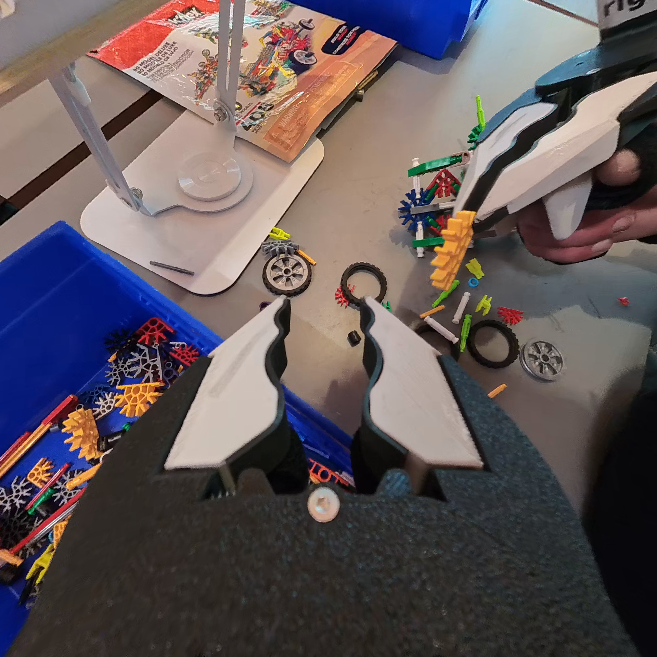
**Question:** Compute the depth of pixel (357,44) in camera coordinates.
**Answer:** 34.5 cm

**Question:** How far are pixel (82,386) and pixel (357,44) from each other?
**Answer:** 48.0 cm

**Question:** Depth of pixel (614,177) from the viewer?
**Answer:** 13.6 cm

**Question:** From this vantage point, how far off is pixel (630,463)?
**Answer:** 21.6 cm

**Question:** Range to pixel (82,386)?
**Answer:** 21.6 cm

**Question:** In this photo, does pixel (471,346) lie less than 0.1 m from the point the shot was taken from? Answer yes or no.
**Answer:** no

